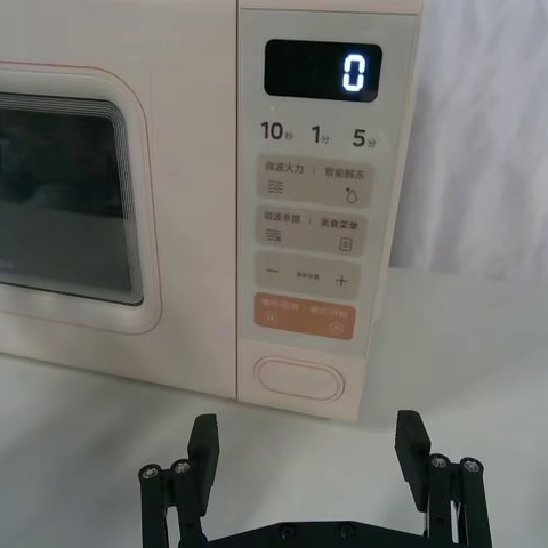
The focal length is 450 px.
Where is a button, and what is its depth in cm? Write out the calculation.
Pixel: (299, 379)
Opposite edges: (255, 370), (343, 387)
Apparent span = √((343 - 255)² + (387 - 370)²) = 90 px
Actual span ≈ 5.6 cm
Depth = focal length × actual span / apparent span = 450 × 5.6 / 90 = 28.0 cm
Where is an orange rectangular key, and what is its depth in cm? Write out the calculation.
Pixel: (305, 316)
Opposite edges: (255, 307), (354, 324)
Apparent span = √((354 - 255)² + (324 - 307)²) = 100 px
Actual span ≈ 5.8 cm
Depth = focal length × actual span / apparent span = 450 × 5.8 / 100 = 26.1 cm
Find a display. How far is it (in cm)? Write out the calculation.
Pixel: (323, 73)
Opposite edges: (265, 66), (379, 73)
Apparent span = √((379 - 265)² + (73 - 66)²) = 114 px
Actual span ≈ 5.2 cm
Depth = focal length × actual span / apparent span = 450 × 5.2 / 114 = 20.5 cm
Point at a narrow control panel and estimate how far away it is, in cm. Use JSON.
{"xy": [315, 218], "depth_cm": 23.3}
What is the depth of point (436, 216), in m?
0.59
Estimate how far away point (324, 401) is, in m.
0.28
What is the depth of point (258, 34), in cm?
20.1
